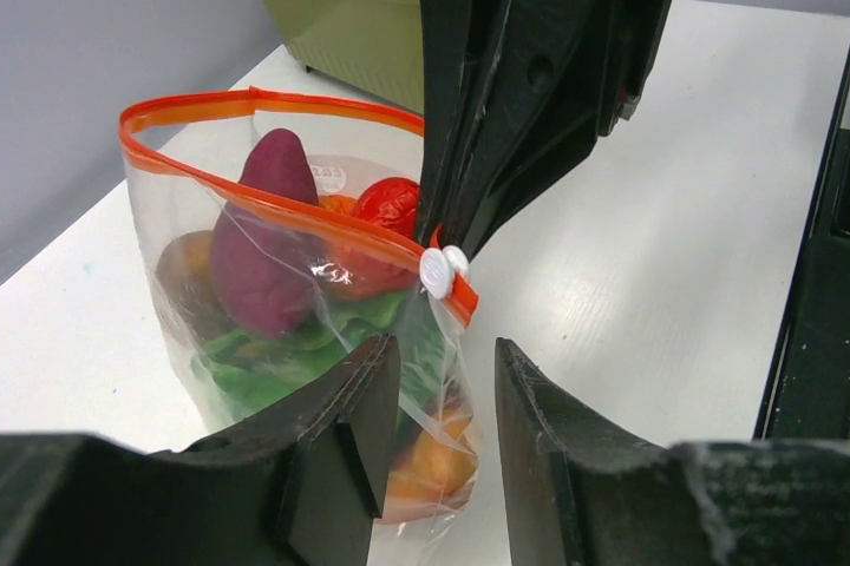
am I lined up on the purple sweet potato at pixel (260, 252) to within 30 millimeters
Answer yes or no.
no

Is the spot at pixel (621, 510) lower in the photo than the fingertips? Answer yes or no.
yes

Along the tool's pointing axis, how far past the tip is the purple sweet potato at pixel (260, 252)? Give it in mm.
45 millimeters

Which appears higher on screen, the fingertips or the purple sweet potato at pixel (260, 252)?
the purple sweet potato at pixel (260, 252)

